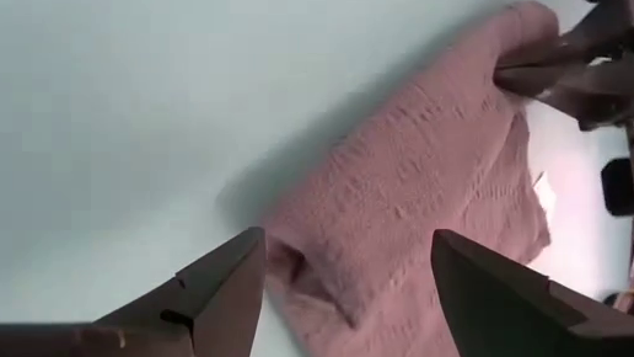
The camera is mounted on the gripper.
how far apart the point at x=82, y=105 and the point at x=200, y=236
Measure in inches. Leave out the unit. -> 2.5
Please tell me the depth of the point at x=200, y=236 as seen from the camera. Measure in inches. Leave out the unit. -> 6.3
What is the depth value of the point at x=412, y=36? Measure in inches. Leave out the unit. -> 9.2
The point at x=616, y=174 is how far from the camera? Measure in inches. Leave out the unit. -> 10.1
Identify the one closer to the camera: the point at x=82, y=105 or the point at x=248, y=111. -> point at x=82, y=105
What's the depth to the point at x=127, y=241? Measure in inches. Leave out the unit. -> 5.5
